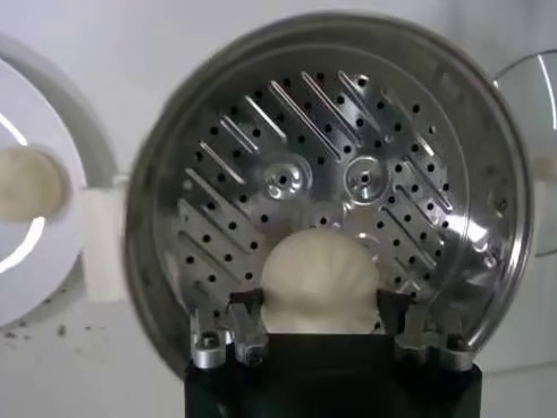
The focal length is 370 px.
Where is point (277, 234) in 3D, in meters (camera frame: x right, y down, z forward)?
(0.000, 0.022, 0.317)

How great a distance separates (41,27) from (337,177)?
13.48 inches

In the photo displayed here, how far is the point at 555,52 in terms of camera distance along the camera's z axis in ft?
1.53

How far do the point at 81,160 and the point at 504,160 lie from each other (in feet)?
1.31

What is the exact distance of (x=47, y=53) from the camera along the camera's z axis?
1.313ft

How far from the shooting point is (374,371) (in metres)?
0.14

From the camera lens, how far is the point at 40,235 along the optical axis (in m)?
0.43

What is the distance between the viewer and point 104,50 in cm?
40.6

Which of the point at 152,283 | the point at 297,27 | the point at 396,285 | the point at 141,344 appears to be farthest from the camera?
the point at 141,344

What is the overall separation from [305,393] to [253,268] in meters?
0.19

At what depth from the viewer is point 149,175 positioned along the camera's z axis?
25.8 cm

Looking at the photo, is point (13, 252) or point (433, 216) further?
point (13, 252)

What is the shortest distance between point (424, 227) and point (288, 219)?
0.13m

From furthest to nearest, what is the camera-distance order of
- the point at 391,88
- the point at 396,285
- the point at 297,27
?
the point at 396,285 > the point at 391,88 > the point at 297,27

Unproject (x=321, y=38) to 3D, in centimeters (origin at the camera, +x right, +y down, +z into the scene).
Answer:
(3.1, -12.0, 26.0)

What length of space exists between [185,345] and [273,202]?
0.13 m

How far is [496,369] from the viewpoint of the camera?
564 mm

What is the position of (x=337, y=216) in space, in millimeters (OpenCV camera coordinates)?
(52, 6, 322)

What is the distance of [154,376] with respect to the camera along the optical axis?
0.49m

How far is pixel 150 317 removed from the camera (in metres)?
0.25

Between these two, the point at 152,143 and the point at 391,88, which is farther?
the point at 391,88

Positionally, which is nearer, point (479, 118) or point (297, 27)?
point (297, 27)

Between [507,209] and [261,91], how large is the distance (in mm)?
220
